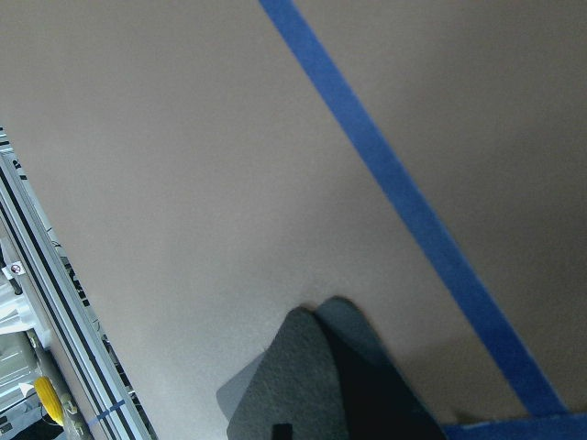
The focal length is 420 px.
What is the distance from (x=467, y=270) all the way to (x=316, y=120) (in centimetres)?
6.2

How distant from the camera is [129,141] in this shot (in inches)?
9.39

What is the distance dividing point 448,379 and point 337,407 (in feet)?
0.148

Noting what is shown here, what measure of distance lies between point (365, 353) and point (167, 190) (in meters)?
0.134

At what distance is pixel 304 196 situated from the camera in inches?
5.81

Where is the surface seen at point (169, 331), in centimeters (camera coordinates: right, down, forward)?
(-8.6, 7.8, 29.2)

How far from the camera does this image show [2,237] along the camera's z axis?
1.026 metres

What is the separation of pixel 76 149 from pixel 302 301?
23.4 cm

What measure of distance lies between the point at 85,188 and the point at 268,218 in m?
0.220

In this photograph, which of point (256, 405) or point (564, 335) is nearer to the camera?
point (564, 335)

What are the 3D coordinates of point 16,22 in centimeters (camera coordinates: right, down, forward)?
(-21.4, -15.1, 32.4)

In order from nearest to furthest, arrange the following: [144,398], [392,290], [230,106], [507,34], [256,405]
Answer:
1. [507,34]
2. [392,290]
3. [230,106]
4. [256,405]
5. [144,398]

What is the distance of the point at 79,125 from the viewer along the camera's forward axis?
0.957 ft

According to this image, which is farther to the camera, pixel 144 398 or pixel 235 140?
pixel 144 398

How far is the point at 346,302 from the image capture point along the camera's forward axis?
149mm

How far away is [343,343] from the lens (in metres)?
0.157

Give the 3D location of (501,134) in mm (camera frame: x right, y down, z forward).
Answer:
(46, -19, 93)

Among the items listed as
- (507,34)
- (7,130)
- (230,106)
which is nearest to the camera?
(507,34)

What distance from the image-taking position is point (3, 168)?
1047mm

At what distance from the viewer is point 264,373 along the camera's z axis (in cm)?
18.9

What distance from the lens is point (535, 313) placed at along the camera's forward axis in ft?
0.330

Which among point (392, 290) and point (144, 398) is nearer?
point (392, 290)

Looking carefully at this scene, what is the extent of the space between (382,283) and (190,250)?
0.411 feet
